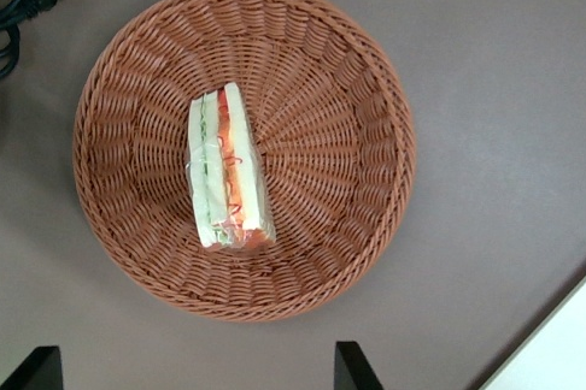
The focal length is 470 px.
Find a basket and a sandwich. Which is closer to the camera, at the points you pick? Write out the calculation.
Basket: at (352, 141), depth ~ 42.9 cm
Sandwich: at (227, 170), depth ~ 35.9 cm
Comparison: 35.9 < 42.9
Answer: sandwich
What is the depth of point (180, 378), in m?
0.504
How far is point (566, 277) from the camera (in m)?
0.455
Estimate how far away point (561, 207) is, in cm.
44.3
